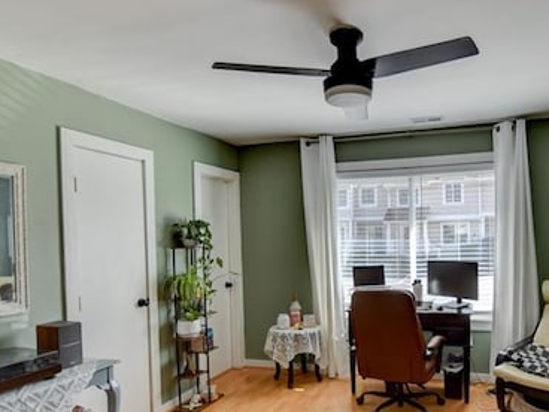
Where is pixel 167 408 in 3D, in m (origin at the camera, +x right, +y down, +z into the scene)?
(-0.85, 1.65, 3.71)

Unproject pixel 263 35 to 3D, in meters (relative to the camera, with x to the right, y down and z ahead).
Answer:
(-0.04, -0.84, 2.34)

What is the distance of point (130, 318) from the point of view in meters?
3.47

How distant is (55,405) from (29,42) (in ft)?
5.94

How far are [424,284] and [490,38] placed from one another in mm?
2473

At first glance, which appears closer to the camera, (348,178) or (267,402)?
(267,402)

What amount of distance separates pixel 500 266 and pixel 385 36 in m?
2.40

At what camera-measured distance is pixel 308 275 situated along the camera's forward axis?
461cm

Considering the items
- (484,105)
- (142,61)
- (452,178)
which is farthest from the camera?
(452,178)

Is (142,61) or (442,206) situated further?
(442,206)

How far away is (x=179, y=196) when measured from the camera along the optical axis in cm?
408

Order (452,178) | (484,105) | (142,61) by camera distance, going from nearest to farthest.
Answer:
(142,61), (484,105), (452,178)

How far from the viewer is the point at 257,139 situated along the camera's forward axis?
472 cm

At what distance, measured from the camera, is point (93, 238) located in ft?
10.7

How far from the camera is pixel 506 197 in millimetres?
3693

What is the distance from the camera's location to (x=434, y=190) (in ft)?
13.7

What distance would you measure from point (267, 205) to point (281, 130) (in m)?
0.87

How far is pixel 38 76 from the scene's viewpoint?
2980 mm

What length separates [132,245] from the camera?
11.7 feet

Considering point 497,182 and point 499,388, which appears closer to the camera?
point 499,388

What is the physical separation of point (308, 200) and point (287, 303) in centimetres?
112

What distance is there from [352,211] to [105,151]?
7.55ft

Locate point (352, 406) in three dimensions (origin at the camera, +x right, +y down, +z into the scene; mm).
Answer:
(635, 1629, 3465)
